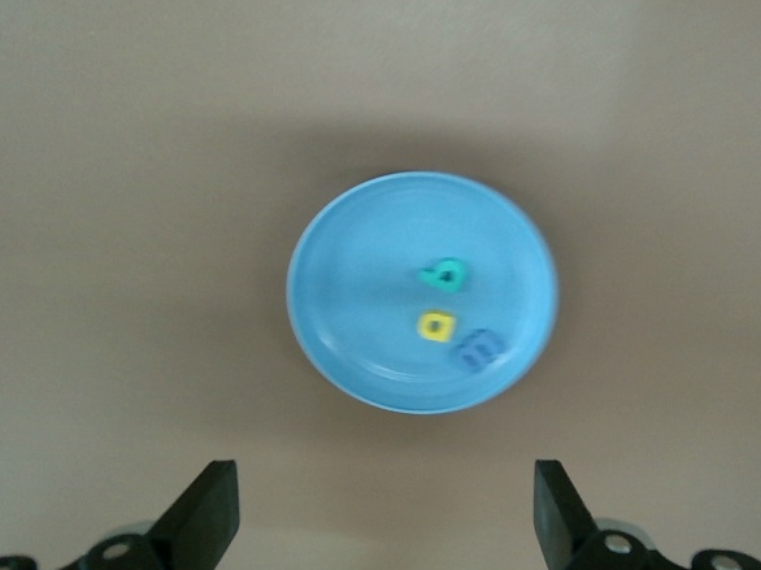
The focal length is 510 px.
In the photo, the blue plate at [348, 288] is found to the left of the gripper.
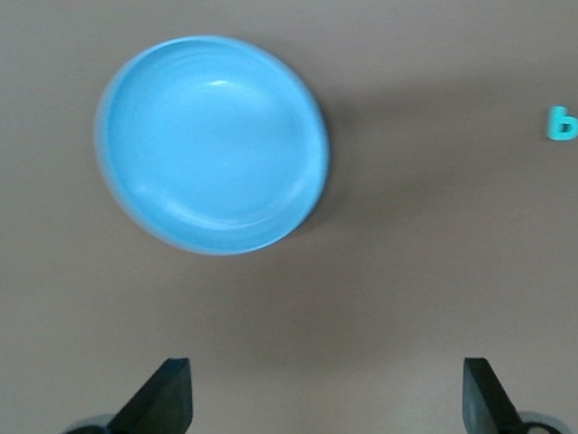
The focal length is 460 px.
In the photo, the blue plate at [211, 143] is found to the left of the gripper.
